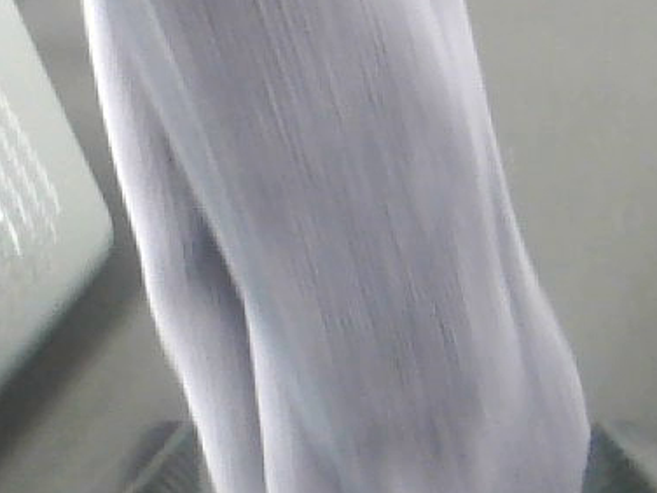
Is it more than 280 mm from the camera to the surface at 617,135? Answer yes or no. Yes.
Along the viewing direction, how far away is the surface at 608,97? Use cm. I'd say 49.5 cm.
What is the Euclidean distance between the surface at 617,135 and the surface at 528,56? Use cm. roughly 9.7 cm
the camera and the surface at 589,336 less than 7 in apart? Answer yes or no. No.
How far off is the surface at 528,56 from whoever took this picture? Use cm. It's about 54.1 cm away.
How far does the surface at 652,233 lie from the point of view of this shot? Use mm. Approximately 411 mm.
